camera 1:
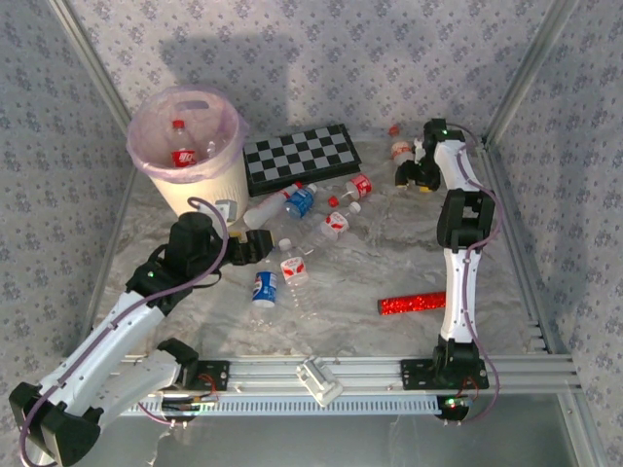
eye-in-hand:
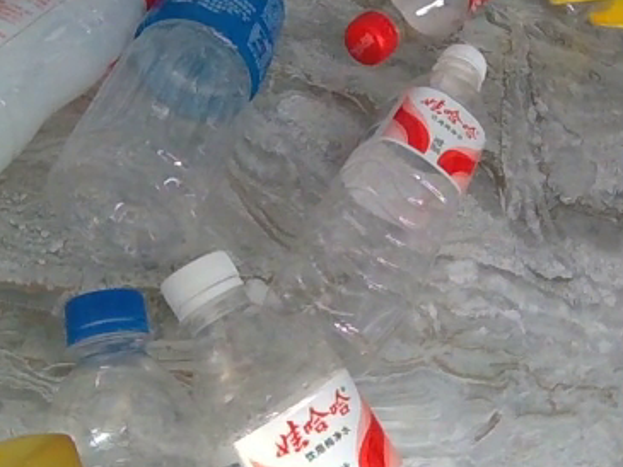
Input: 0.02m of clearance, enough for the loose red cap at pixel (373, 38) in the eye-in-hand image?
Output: No.
